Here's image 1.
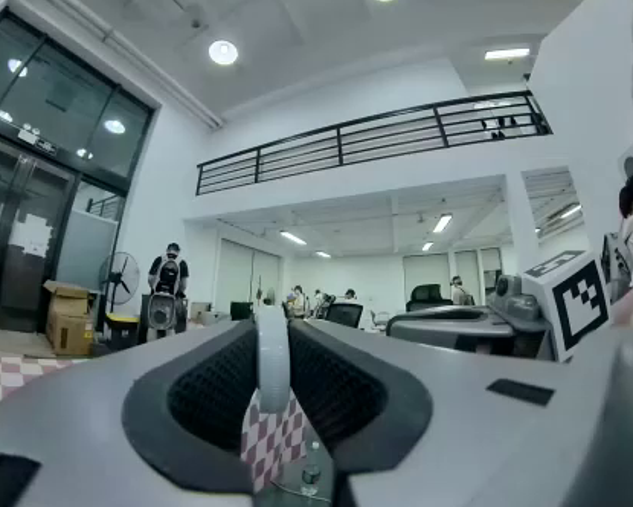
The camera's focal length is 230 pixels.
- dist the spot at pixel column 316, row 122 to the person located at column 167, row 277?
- 3.41 meters.
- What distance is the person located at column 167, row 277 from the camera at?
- 2.65 meters.
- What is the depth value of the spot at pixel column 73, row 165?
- 2.11 meters.
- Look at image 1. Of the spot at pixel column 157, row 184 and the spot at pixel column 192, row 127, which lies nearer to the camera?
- The spot at pixel column 157, row 184.
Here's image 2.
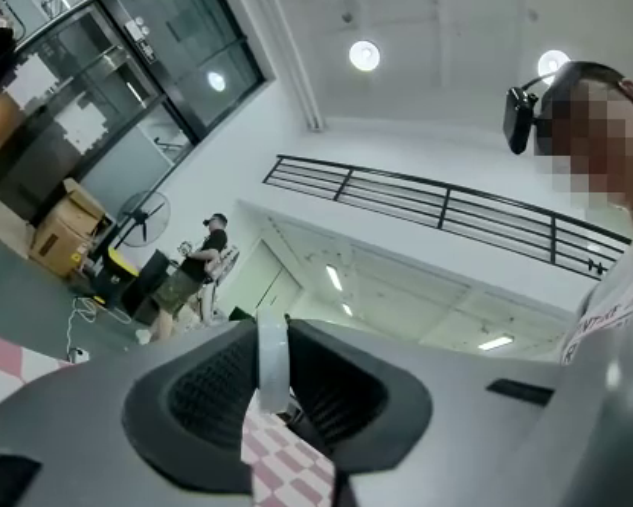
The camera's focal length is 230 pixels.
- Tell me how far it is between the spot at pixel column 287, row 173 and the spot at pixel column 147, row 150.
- 2.44 meters.
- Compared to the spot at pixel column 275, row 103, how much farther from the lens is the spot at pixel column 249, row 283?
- 1.33 meters.
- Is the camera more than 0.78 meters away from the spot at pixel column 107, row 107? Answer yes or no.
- Yes.
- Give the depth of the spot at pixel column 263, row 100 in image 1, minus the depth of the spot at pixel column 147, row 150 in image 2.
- 1.61 meters.
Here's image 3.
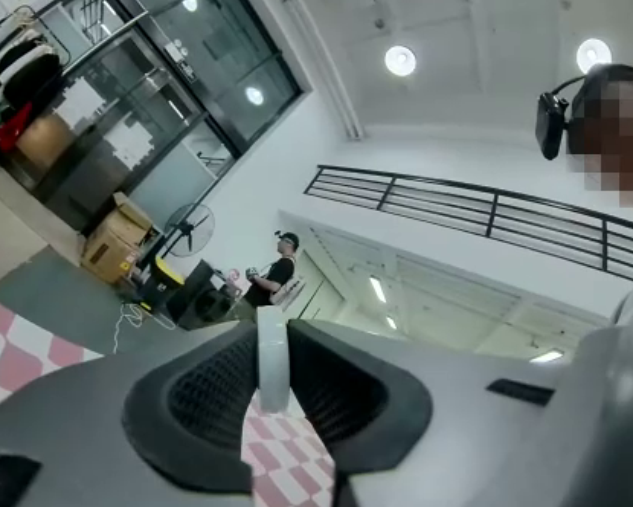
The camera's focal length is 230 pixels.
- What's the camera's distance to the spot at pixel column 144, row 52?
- 1.72 meters.
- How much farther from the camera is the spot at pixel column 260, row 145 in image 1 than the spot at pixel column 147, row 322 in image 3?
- 1.84 meters.
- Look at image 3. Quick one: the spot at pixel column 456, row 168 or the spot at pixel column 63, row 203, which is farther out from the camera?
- The spot at pixel column 456, row 168.
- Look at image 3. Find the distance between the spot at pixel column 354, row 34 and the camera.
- 3.23 meters.
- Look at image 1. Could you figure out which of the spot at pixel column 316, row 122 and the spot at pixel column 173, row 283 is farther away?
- The spot at pixel column 316, row 122.
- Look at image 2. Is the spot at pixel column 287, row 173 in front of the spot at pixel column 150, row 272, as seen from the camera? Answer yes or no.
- No.
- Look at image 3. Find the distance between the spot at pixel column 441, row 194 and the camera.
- 3.15 meters.
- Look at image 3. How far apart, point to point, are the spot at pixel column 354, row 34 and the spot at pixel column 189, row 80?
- 3.25 meters.
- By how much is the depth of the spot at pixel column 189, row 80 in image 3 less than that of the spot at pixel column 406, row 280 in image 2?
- 1.39 meters.
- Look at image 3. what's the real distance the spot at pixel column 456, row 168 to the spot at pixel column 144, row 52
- 4.81 meters.
